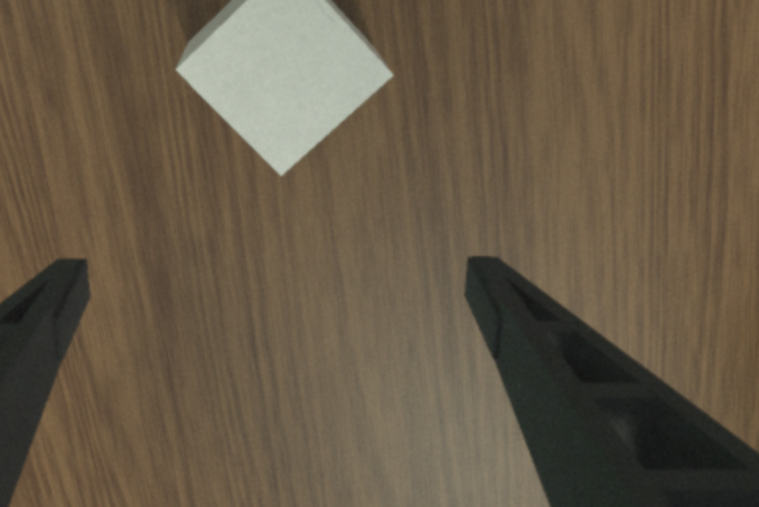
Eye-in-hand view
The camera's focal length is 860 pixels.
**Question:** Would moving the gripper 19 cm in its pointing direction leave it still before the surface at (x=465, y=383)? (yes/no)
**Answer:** no

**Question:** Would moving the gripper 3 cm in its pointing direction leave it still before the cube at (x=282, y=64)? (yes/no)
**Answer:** yes

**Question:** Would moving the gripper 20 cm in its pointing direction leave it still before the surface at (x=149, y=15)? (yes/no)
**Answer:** no

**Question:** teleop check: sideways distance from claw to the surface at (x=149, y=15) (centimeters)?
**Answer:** 3 cm left

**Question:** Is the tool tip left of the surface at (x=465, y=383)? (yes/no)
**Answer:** yes

